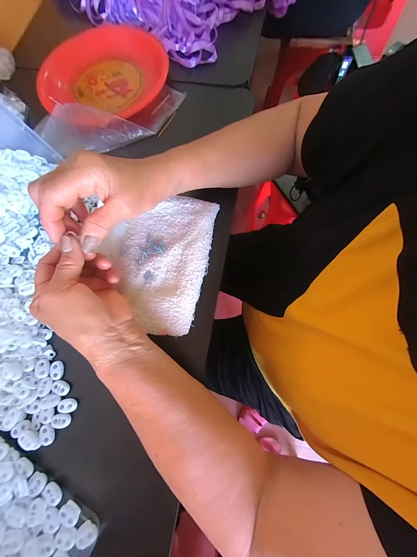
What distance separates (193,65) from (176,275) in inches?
15.94

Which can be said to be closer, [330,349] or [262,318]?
[330,349]

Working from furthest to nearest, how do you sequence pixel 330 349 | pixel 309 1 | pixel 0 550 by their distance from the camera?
pixel 309 1 > pixel 0 550 > pixel 330 349

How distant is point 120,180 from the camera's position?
194 mm

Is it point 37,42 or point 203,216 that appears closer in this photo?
point 203,216

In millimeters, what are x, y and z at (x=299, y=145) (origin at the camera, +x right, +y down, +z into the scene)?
(122, -178, 281)

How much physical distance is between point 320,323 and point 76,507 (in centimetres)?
33.2

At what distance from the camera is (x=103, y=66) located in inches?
15.42

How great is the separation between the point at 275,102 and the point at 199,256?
1466 mm

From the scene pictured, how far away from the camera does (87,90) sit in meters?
0.383

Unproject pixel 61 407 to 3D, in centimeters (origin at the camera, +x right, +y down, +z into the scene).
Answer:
(-18.0, 15.8, 25.6)

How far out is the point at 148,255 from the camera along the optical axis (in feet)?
0.945

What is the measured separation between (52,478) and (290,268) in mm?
486

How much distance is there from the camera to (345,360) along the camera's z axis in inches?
7.04

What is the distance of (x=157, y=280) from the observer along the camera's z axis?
278 millimetres

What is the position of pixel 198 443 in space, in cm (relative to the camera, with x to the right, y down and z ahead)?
(-0.9, 15.2, 19.2)

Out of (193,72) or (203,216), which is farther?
(193,72)

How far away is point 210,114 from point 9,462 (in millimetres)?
640

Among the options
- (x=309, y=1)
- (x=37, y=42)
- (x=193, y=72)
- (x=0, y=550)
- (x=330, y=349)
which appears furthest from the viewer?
(x=309, y=1)

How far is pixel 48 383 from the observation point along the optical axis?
26.2 cm

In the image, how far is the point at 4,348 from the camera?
0.262 meters

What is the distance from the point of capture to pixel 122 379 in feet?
0.637

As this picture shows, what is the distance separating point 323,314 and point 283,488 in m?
0.158
